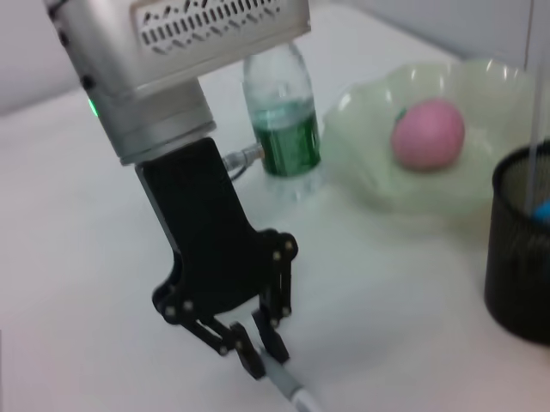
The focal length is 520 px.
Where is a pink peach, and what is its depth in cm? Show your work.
Position in the image: (427, 133)
Edges: (391, 141), (464, 129)
Apparent span = √((464 − 391)² + (141 − 129)²) = 74 px
Physical span ≈ 6.4 cm
Depth = focal length × physical span / apparent span = 520 × 6.4 / 74 = 45.0 cm
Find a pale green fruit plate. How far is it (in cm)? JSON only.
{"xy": [430, 189], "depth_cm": 47.4}
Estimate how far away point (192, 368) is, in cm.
37.7
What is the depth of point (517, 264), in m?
0.311
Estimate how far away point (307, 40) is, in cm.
78.8
